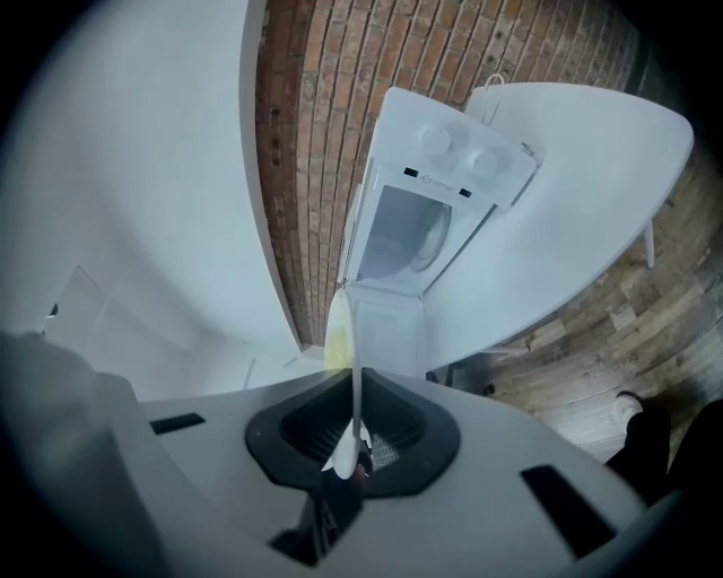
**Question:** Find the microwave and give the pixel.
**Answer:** (425,226)

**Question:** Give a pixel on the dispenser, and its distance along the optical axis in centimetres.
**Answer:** No dispenser in view.

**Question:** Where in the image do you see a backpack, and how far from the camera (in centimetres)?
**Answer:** Backpack not visible.

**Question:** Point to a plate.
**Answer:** (355,361)

